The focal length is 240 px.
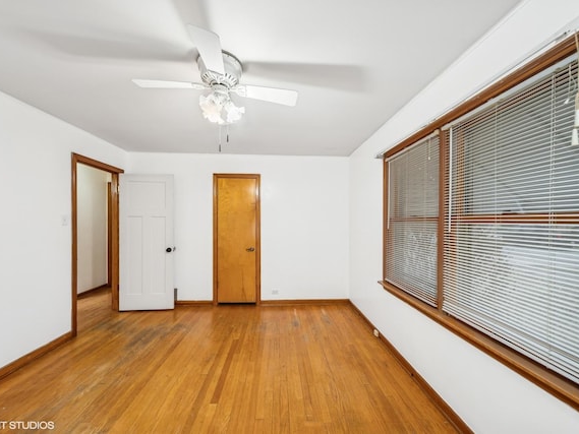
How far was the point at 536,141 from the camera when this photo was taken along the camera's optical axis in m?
1.10

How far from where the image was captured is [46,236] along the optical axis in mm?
2515

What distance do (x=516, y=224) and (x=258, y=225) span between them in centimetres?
317

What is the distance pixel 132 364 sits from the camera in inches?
90.9

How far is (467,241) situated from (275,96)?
155 cm

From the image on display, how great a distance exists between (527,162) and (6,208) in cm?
374

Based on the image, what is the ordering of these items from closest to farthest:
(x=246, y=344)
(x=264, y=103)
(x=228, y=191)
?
1. (x=264, y=103)
2. (x=246, y=344)
3. (x=228, y=191)

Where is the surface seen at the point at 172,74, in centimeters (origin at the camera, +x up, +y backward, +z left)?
(102, -175, 83)

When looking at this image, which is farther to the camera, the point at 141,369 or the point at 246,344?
the point at 246,344

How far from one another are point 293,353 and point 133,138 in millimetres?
3276

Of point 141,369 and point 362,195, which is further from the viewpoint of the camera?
point 362,195

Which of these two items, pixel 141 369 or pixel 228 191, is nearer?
pixel 141 369

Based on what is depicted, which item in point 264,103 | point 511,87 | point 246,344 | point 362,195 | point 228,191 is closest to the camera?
point 511,87

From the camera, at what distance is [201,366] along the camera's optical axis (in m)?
2.26

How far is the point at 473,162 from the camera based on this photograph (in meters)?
1.48

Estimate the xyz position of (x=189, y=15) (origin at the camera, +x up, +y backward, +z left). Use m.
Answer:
(1.03, -1.25, 0.51)

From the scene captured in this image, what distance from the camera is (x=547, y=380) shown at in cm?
98

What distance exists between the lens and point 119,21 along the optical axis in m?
1.29

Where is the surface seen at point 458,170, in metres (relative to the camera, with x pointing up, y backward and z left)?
(0.31, -1.59, -1.14)

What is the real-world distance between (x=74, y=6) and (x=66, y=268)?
263cm

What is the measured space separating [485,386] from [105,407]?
2510 millimetres

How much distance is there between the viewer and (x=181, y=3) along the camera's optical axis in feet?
3.86

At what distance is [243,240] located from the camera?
12.8 ft
